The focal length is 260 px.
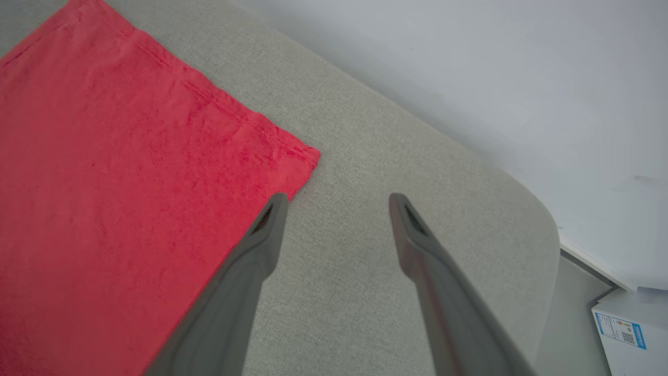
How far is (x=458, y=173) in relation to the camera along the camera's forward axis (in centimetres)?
33.7

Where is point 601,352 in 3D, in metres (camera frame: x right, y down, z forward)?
(0.837, 0.519, 0.729)

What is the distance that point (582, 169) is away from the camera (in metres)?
0.426

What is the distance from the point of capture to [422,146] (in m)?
0.333

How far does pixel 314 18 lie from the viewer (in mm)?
429

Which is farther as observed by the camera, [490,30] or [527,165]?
[527,165]

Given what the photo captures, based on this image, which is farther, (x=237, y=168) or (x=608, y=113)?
(x=608, y=113)

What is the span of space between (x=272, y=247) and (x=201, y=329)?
0.110ft

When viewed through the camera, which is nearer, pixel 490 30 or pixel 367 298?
pixel 367 298

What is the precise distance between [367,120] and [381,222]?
0.426 feet

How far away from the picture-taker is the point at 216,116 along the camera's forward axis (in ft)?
0.902

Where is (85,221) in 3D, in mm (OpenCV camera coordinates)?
(-232, 33, 229)

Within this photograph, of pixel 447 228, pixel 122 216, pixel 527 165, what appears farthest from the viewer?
pixel 527 165

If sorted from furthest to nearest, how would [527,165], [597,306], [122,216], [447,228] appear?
[597,306] > [527,165] > [447,228] > [122,216]

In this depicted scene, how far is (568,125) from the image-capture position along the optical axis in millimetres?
371

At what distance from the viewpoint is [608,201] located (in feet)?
1.504

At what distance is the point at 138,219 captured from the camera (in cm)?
23.8

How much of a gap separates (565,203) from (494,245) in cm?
34.8

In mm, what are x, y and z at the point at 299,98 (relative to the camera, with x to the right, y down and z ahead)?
(-40, -105, 306)

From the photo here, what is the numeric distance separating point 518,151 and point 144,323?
0.599 meters

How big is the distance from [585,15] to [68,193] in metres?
0.557

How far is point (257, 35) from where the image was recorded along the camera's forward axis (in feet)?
1.051

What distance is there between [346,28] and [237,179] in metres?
0.319
